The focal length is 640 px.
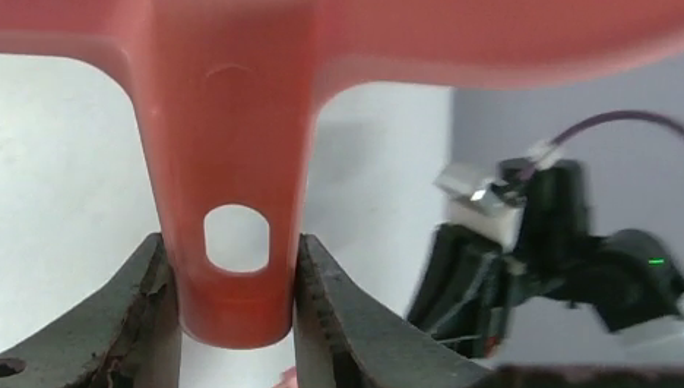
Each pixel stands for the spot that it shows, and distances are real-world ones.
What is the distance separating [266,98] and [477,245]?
450mm

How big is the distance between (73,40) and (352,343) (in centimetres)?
5.5

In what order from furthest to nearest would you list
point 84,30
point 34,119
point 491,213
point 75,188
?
point 491,213 > point 75,188 > point 34,119 > point 84,30

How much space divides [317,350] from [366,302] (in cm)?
1.4

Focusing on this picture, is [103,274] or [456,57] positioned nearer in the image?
[456,57]

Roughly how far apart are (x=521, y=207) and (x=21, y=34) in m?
0.502

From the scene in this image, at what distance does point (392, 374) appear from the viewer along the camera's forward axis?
7.1cm

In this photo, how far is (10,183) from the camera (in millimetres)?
405

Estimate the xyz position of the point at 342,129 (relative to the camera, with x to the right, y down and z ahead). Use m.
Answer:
(0.000, -0.074, 0.737)

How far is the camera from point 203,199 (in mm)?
100

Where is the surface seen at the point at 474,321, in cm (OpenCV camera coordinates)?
(10.5, 10.3, 53.3)

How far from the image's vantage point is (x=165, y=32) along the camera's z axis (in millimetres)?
83

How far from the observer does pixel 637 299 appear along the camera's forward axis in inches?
21.33

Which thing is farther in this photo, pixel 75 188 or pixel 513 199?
pixel 513 199

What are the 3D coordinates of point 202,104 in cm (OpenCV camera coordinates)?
(-2.0, -1.3, 9.0)

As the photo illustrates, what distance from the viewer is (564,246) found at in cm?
55.1

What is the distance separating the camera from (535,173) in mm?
556

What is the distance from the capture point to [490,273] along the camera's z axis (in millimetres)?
527

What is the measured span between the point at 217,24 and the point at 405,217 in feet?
2.696

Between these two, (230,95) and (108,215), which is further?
(108,215)

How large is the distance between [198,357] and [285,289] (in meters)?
0.501

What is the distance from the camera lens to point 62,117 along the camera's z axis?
1.416 feet

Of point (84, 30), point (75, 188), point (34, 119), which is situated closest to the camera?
point (84, 30)
